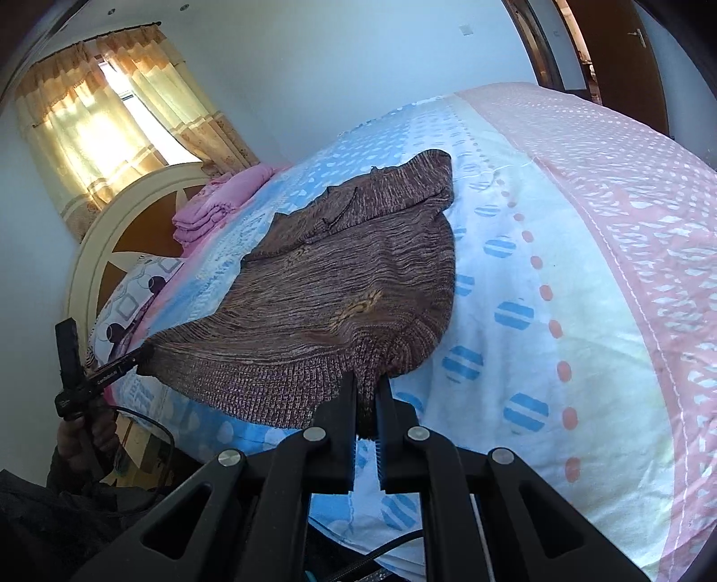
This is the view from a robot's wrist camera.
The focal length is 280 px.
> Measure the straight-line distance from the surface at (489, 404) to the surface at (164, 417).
18.2 inches.
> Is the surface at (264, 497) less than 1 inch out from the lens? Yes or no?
No.
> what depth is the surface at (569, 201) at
8.2 inches.
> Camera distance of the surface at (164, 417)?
13.4 inches.
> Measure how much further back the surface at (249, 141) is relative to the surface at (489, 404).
68.9 inches.
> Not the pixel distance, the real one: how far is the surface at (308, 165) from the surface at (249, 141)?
59.1 inches.
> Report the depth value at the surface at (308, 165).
37.8 inches.
